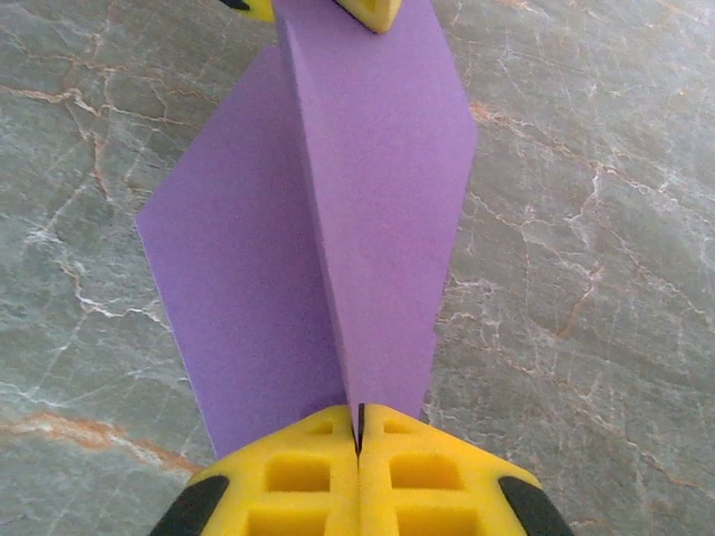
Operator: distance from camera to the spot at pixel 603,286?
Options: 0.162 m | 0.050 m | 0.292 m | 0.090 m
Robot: 0.162 m
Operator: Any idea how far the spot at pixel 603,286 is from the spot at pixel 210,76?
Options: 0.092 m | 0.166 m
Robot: 0.166 m
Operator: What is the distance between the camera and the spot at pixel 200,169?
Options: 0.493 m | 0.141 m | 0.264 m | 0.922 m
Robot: 0.141 m
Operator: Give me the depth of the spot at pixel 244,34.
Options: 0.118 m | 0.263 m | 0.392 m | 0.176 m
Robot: 0.176 m
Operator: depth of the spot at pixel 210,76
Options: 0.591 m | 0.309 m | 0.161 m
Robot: 0.161 m
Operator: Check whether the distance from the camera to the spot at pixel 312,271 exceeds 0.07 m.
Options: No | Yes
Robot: Yes
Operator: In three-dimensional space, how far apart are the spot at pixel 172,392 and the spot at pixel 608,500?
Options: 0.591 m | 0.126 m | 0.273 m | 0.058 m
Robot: 0.126 m
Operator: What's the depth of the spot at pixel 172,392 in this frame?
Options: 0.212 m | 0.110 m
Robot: 0.110 m
